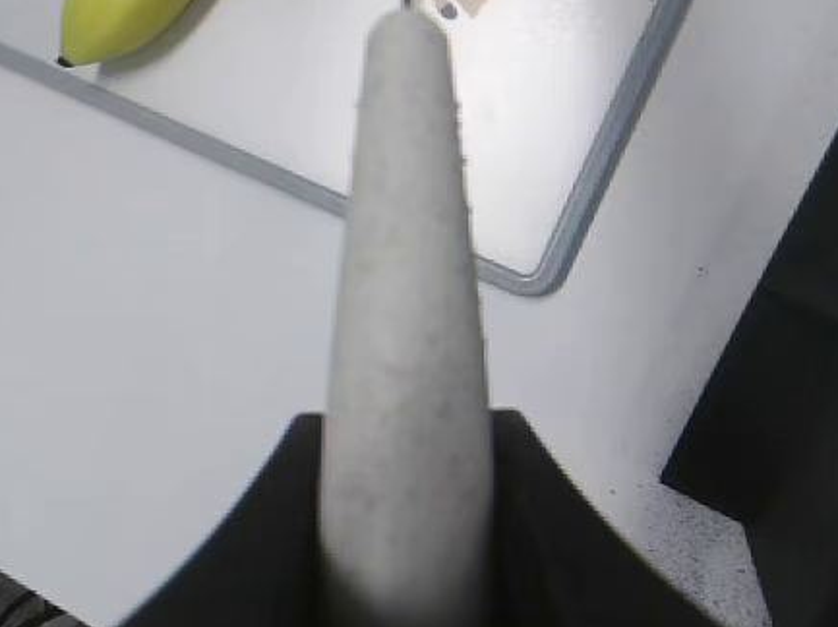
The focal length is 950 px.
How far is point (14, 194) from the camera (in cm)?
38.7
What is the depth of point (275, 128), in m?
0.352
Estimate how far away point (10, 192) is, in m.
0.387
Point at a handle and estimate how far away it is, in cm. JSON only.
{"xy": [413, 248], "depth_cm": 10.8}
